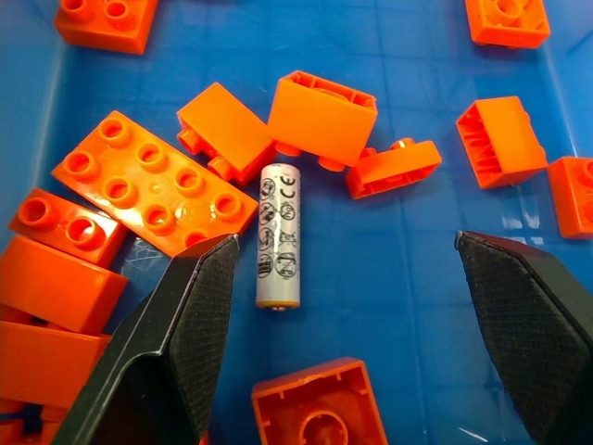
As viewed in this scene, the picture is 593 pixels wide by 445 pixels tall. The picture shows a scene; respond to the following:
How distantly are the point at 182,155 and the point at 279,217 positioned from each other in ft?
0.13

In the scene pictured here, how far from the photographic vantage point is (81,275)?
10.3cm

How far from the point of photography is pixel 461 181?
0.15 metres

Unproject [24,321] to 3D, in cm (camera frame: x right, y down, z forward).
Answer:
(-7.5, 2.8, 10.1)

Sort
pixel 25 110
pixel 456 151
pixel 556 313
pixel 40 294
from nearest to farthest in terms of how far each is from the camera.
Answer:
pixel 556 313 < pixel 40 294 < pixel 25 110 < pixel 456 151

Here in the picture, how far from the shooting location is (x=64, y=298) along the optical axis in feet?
0.33

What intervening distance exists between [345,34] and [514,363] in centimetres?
14.8

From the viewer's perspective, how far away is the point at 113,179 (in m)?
0.12

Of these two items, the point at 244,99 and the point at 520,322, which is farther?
the point at 244,99

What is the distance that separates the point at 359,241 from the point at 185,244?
60mm

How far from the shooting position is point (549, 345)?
2.54 inches

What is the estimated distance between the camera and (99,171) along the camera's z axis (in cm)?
11.7

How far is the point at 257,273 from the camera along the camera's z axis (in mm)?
123

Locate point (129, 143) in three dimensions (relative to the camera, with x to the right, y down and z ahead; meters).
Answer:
(-0.055, -0.027, 0.122)

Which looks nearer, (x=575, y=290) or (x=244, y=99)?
(x=575, y=290)

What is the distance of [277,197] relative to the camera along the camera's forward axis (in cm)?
12.2

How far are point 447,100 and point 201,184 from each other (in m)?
0.11

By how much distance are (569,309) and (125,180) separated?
118 millimetres

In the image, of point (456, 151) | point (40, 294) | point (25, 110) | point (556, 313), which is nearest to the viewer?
point (556, 313)

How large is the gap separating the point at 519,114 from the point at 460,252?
0.262 feet

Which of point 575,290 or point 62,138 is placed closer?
point 575,290

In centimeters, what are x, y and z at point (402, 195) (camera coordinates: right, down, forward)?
(4.3, -1.0, 14.1)

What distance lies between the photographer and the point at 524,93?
0.17 meters
